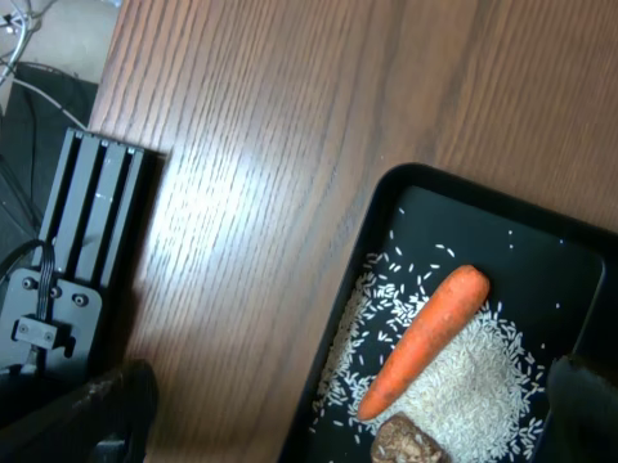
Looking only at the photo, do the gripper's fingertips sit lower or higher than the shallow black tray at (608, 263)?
Lower.
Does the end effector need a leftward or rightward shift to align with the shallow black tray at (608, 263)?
Right.
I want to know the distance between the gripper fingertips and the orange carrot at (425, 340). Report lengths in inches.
About 7.8in.
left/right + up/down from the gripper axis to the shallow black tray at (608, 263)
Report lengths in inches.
7.1in right and 3.0in down.
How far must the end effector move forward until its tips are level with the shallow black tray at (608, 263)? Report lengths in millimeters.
About 185mm.
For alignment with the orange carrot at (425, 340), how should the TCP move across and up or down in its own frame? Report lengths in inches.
2.0in right and 4.7in down.
